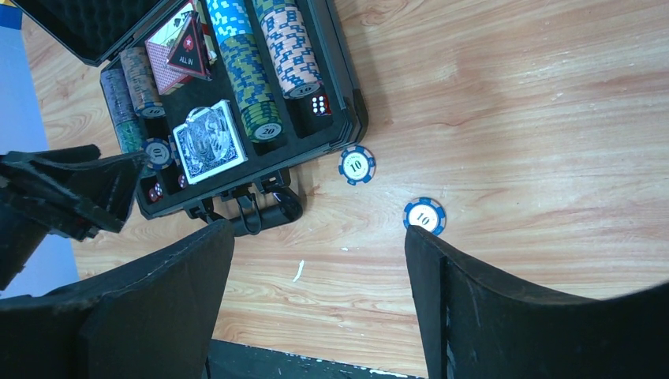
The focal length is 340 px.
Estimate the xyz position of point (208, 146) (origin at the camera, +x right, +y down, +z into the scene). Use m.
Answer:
(-0.127, -0.042, 0.350)

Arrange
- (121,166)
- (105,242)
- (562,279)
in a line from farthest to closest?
(105,242) > (121,166) > (562,279)

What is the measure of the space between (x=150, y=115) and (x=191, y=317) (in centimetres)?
37.9

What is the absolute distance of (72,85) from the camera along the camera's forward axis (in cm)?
58.1

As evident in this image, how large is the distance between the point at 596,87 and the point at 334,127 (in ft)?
0.645

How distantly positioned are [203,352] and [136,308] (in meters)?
0.049

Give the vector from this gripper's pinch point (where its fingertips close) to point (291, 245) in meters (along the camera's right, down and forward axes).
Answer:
(-0.041, 0.050, 0.252)

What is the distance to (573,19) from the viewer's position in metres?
0.244

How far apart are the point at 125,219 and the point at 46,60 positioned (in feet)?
1.684

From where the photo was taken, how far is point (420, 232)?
126mm

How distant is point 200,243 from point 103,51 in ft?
1.502

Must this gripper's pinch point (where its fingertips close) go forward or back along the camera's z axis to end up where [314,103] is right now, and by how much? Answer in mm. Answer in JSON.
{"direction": "forward", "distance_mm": 155}

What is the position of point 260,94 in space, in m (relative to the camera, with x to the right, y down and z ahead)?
(-0.065, -0.085, 0.310)

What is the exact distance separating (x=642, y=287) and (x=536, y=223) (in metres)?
0.081

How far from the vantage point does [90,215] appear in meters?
0.277

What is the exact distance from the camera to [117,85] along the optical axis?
0.416 metres

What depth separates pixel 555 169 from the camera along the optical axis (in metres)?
0.263

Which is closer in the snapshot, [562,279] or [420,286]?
[420,286]

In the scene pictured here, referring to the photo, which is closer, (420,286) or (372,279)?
(420,286)

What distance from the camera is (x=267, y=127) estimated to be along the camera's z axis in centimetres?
32.2

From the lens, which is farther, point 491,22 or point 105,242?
point 105,242

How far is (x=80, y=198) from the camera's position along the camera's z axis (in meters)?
0.267

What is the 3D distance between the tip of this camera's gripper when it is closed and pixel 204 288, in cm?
5.3

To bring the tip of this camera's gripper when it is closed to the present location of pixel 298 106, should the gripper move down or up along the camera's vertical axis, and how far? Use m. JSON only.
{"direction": "up", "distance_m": 0.094}

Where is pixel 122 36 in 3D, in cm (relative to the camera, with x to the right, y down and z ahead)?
(-26.2, -18.9, 42.1)

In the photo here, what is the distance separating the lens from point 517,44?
0.262 meters

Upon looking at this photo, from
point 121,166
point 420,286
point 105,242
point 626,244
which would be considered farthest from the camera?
point 105,242
